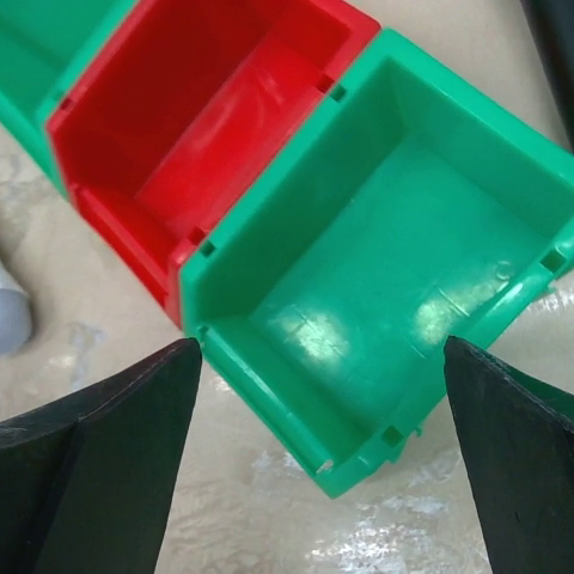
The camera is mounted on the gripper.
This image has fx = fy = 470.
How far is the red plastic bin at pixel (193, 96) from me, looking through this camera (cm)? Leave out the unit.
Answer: 29.5
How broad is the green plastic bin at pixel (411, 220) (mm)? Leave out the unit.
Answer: 115
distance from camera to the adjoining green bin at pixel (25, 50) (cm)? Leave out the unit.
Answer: 31.6
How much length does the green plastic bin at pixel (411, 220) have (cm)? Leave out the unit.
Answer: 17.8
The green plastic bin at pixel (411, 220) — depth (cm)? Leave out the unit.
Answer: 26.4
